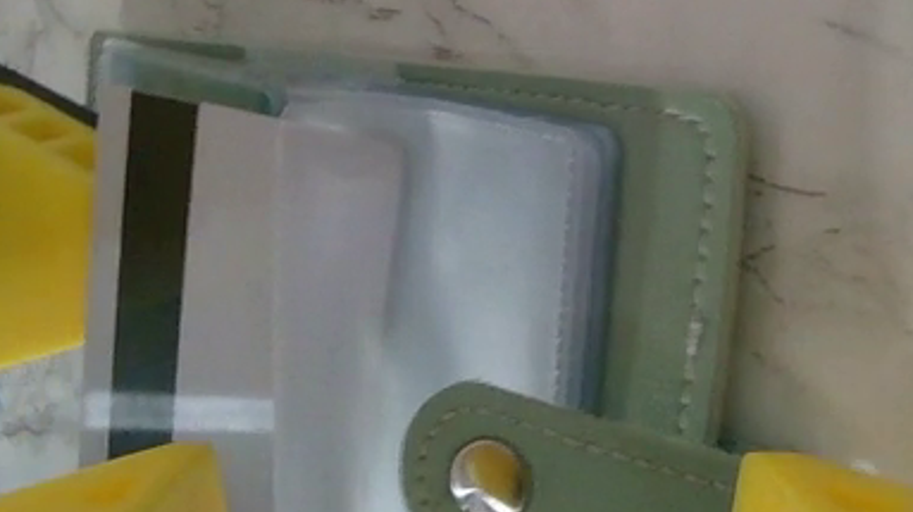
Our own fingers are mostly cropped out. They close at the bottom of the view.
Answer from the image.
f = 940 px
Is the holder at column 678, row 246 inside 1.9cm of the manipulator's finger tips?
nope
